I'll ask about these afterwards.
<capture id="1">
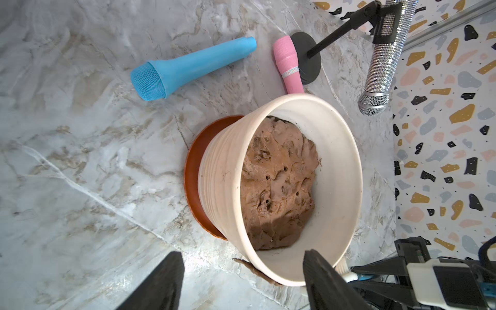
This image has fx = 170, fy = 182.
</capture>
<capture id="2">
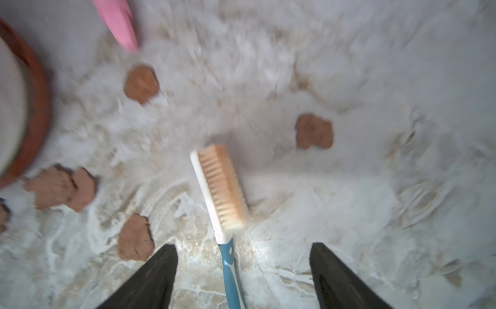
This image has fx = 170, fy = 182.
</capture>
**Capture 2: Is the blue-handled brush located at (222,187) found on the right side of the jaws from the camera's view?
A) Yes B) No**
B) No

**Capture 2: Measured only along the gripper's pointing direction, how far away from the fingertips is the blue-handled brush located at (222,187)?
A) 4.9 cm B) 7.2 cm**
B) 7.2 cm

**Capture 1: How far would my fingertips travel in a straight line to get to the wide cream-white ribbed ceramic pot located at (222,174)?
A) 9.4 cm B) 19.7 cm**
A) 9.4 cm

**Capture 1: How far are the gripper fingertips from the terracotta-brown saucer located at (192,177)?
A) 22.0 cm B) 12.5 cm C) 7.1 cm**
A) 22.0 cm

